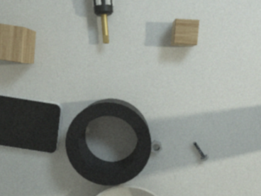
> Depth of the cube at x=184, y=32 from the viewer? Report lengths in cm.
35.3
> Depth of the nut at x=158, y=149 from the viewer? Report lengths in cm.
39.3
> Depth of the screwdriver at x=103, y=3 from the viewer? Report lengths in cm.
35.5
